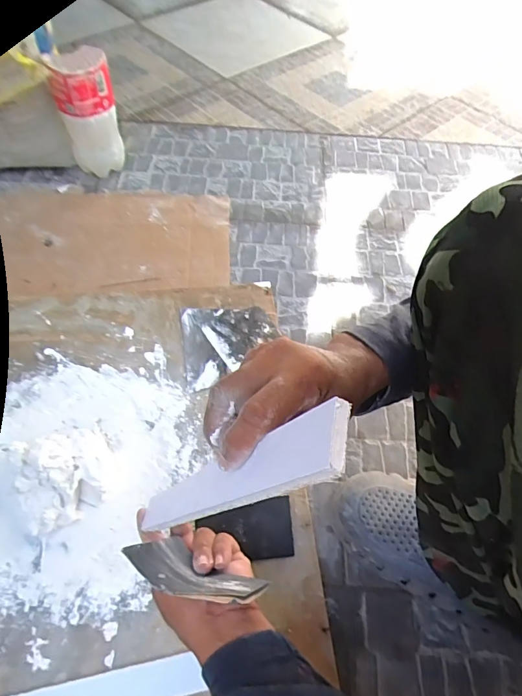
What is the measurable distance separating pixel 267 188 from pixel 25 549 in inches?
29.02

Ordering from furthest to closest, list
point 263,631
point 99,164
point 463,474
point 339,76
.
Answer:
point 339,76 > point 99,164 > point 263,631 > point 463,474

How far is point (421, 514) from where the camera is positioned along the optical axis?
0.45 meters

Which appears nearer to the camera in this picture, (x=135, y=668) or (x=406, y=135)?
(x=135, y=668)

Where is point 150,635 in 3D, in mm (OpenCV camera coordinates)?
(-118, 306, 458)

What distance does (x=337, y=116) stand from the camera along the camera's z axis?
1.06m

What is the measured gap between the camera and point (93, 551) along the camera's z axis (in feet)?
1.65

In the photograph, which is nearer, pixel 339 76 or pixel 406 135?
pixel 406 135

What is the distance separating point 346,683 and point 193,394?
0.38 meters

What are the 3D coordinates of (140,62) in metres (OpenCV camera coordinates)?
(-0.305, -0.724, 1.093)

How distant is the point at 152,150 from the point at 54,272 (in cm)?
37.7

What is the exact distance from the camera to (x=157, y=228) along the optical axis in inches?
30.87

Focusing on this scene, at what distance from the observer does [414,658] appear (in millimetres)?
468

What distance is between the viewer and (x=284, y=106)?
41.47 inches

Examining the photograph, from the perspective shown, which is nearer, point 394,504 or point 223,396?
point 223,396

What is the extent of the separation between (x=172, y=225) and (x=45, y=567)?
573mm

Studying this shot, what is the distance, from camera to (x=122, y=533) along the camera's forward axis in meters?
0.51

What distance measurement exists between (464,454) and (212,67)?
118.8 cm

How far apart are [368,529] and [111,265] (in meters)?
0.57

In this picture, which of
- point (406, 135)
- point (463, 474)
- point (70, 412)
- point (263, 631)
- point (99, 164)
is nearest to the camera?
point (463, 474)

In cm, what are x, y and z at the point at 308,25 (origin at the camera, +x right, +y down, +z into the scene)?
(14.0, -94.7, 126.6)

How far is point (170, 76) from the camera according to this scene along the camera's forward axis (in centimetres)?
106.6

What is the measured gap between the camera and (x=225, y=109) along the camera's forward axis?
1027 millimetres
